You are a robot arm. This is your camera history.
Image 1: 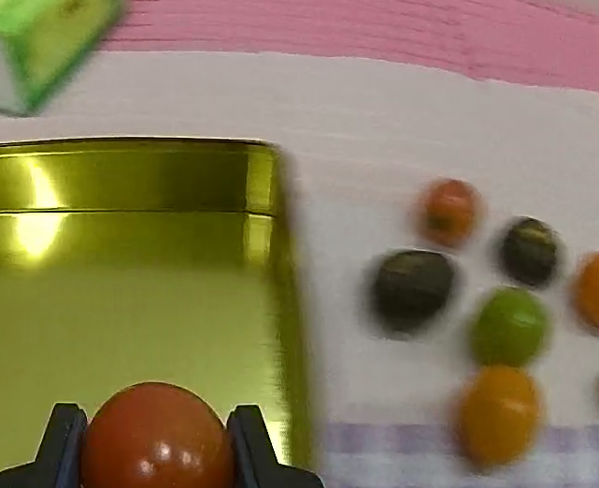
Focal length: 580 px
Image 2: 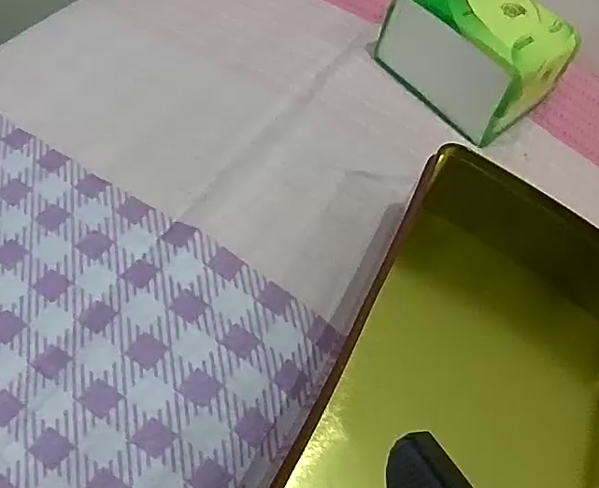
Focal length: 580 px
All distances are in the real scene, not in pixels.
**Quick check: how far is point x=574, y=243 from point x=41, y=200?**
0.260 metres

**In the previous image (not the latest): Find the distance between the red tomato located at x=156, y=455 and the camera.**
0.096 metres

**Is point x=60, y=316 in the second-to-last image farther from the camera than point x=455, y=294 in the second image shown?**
no

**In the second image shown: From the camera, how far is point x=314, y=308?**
0.246 metres

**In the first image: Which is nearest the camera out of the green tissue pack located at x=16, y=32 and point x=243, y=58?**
the green tissue pack located at x=16, y=32

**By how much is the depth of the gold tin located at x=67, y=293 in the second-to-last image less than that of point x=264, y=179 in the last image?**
0.046 metres

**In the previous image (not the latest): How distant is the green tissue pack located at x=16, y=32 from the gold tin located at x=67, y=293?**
0.151 metres

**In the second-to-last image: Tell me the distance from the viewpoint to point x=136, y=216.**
0.268 metres

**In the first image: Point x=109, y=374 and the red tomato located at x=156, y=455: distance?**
0.133 metres

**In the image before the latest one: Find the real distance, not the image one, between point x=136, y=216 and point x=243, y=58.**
0.149 metres

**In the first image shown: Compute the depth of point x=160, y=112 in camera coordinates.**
0.321 metres

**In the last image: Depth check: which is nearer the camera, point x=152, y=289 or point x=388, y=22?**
point x=152, y=289

